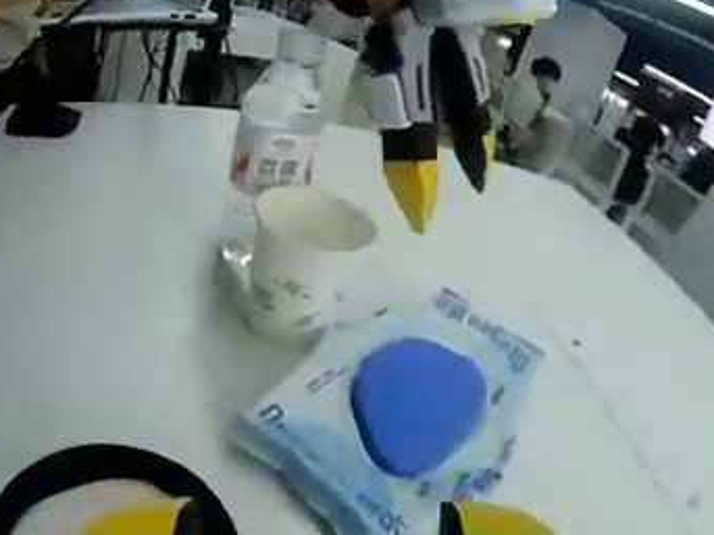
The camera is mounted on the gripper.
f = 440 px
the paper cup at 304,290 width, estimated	5.7 centimetres
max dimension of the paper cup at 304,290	8.8 centimetres
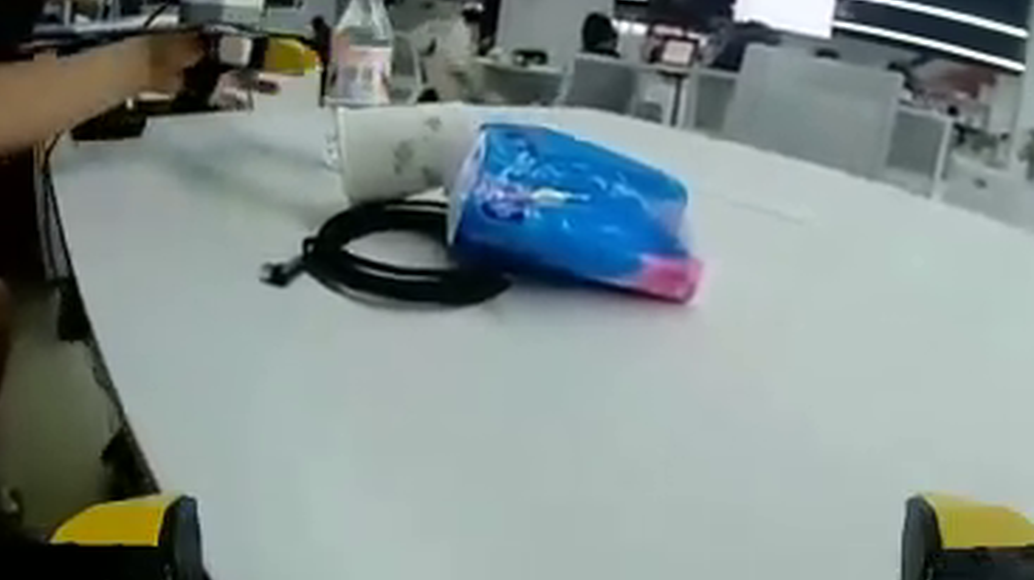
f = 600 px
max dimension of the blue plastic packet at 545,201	12.7 centimetres
